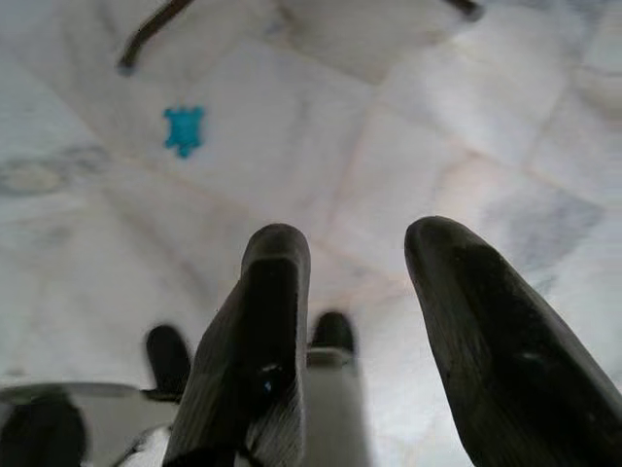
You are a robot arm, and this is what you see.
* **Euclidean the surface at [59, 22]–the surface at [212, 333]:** 101.9 cm.
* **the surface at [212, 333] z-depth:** 6.8 cm.
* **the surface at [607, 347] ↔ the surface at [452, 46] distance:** 54.5 cm.
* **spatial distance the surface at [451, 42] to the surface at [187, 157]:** 49.5 cm.
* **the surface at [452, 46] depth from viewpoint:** 66.6 cm.
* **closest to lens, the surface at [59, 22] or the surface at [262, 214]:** The surface at [262, 214].
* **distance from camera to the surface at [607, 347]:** 60.4 cm.
